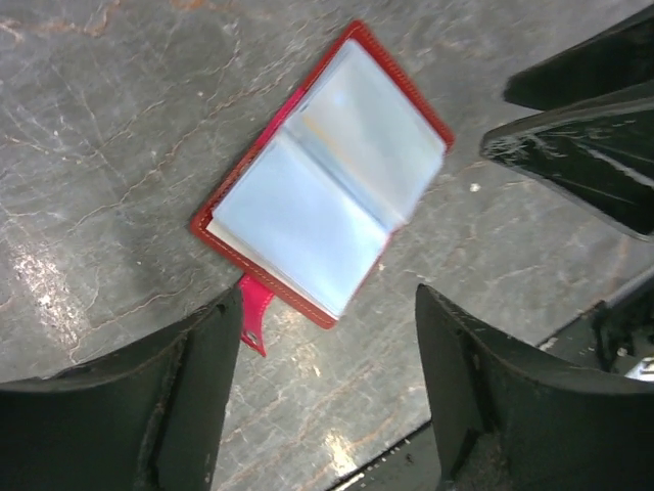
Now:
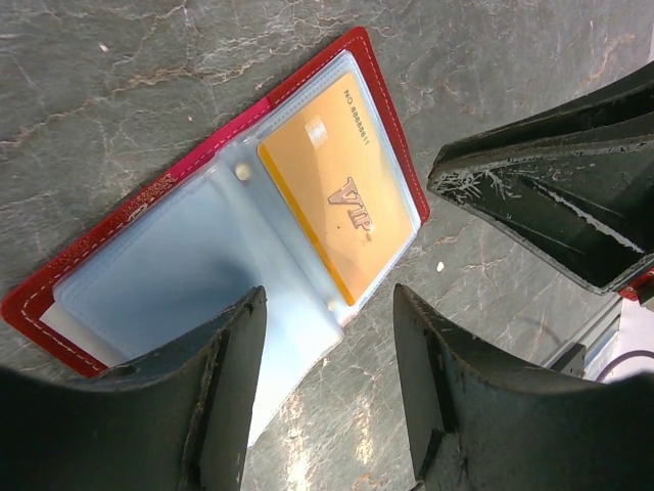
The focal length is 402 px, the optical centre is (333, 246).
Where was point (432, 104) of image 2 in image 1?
[432, 60]
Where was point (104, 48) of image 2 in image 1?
[201, 94]
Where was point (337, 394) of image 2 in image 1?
[397, 291]
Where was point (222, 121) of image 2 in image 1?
[271, 115]
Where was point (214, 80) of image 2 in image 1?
[261, 93]
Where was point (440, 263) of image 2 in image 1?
[475, 184]
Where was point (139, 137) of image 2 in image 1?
[227, 136]
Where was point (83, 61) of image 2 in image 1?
[192, 104]
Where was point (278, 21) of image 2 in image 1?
[294, 44]
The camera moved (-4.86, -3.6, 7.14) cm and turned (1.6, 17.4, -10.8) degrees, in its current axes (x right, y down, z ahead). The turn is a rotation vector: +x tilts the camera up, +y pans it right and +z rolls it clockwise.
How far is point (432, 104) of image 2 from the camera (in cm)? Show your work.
Same point in image 1: (432, 60)
Lens distortion: small
Without the rotation = (432, 60) rotated by (-1.6, -17.4, 10.8) degrees = (338, 90)
Shift in x = 338 − 432 = -94 px
Pixels from centre = 338 − 333 = 5 px
Depth = (focal length × move right − pixels from centre × move ahead) / shift = (402 × (-4.86) − 5 × 7.14) / (-94) = (-1953.72 − 35.7) / (-94) = -1989.42 / (-94) = 21.2 cm
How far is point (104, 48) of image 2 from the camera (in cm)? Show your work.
Same point in image 1: (201, 94)
Lens distortion: small
Without the rotation = (201, 94) rotated by (-1.6, -17.4, 10.8) degrees = (86, 47)
Shift in x = 86 − 104 = -18 px
Pixels from centre = 86 − 333 = -247 px
Depth = (focal length × move right − pixels from centre × move ahead) / shift = (402 × (-4.86) − (-247) × 7.14) / (-18) = (-1953.72 − (-1763.58)) / (-18) = -190.14 / (-18) = 10.6 cm
